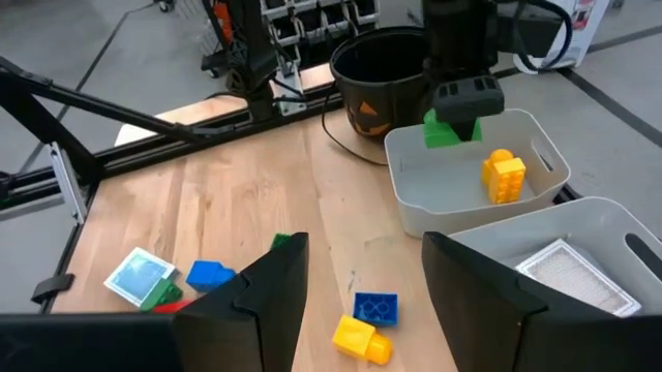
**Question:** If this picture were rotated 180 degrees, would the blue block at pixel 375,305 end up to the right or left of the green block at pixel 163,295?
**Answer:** left

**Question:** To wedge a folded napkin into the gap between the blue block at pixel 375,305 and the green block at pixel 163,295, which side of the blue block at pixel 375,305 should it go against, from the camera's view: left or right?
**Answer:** left

